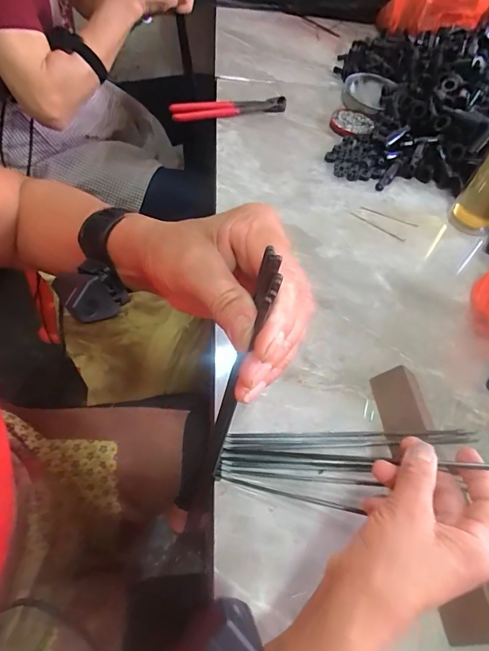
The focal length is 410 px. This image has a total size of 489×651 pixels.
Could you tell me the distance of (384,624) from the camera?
0.214 m

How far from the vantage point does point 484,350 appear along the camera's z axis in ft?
1.518

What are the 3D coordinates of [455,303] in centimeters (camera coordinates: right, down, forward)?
(26.1, -2.7, 50.4)

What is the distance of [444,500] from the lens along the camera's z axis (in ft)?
0.950

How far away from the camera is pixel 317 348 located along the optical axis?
43.8cm

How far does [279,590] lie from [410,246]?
1.471ft

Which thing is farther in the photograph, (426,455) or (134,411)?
(134,411)

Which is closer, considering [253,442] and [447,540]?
[447,540]

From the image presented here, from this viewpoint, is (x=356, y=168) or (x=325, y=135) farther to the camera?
(x=325, y=135)

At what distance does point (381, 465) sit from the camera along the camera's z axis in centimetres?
30.0

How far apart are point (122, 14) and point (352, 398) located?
28.86 inches

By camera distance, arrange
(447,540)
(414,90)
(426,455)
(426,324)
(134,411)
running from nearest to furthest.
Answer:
(447,540) < (426,455) < (426,324) < (134,411) < (414,90)

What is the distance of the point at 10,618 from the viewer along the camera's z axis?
0.368 metres

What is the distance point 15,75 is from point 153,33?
35.03 inches

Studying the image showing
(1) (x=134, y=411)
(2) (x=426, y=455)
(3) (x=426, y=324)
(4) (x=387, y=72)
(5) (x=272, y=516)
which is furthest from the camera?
(4) (x=387, y=72)

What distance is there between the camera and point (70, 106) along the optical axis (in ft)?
2.160

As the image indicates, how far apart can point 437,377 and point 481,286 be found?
0.149 metres

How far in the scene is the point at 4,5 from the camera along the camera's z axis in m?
0.592

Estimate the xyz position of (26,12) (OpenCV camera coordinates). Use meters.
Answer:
(-0.331, -0.477, 0.619)

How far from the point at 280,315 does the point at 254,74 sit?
0.810m

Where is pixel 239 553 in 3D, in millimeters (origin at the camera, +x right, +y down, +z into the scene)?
(-4, 178, 317)

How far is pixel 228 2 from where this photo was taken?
1.029 m

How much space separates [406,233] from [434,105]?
26.7 cm
